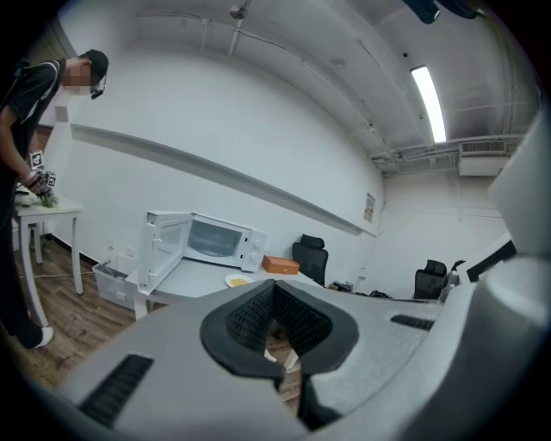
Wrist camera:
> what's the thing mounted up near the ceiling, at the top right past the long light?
It looks like a white air conditioning unit.
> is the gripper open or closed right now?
The gripper is partly open, with a gap between its two black fingers.
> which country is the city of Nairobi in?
Nairobi is in Kenya.
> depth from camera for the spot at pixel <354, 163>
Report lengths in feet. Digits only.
6.8
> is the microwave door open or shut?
The microwave door is open.
